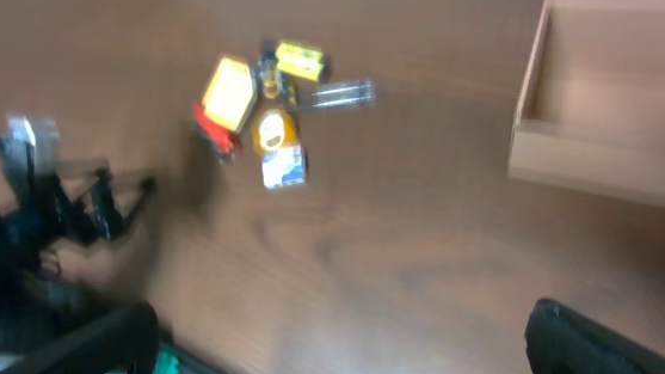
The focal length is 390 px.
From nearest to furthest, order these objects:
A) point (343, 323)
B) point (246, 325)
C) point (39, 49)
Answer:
point (343, 323) → point (246, 325) → point (39, 49)

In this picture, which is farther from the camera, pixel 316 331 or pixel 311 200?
pixel 311 200

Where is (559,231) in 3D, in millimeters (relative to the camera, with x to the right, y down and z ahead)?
(215, 42, 363)

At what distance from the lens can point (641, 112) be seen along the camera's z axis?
377 millimetres

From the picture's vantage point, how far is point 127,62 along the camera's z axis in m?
0.716

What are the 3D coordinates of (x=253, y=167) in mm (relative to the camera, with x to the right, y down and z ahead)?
(-105, -25, 518)

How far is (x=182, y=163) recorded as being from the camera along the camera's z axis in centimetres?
56.8

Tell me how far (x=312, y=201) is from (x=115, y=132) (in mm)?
399

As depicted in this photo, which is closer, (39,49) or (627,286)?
(627,286)

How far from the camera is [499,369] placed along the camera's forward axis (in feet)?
1.107

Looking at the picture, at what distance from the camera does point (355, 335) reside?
0.391m

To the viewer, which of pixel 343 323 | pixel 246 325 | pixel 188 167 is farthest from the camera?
pixel 188 167

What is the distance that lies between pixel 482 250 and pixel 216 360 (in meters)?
0.313

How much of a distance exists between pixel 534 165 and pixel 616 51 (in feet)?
0.470

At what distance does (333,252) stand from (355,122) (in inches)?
6.58

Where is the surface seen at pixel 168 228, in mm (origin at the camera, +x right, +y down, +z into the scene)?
(-223, 57, 529)

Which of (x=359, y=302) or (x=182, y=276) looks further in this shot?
(x=182, y=276)

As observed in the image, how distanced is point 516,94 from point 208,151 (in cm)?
40.8

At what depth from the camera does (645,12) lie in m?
0.341

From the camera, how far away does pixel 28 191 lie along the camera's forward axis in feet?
1.208

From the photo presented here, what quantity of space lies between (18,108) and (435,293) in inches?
34.79

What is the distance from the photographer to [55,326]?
17.05 inches

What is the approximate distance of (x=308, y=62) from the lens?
537mm
